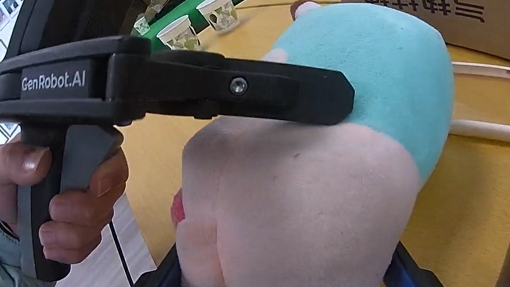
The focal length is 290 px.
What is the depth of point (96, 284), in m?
1.08
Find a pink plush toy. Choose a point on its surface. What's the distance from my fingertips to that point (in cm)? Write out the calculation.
Where the fingertips would meet: at (288, 244), depth ≈ 12.9 cm
Pink plush toy: at (289, 219), depth ≈ 8.0 cm
Ahead = object depth − fingertip depth = 8.0 − 12.9 = -4.9 cm
Right of the fingertips ≈ 0.0 cm
Down from the fingertips ≈ -2.1 cm
Distance = √(ahead² + right² + down²) = √((-4.9)² + 0.0² + (-2.1)²) = 5.3 cm
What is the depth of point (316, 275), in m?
0.08
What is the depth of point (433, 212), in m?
0.14
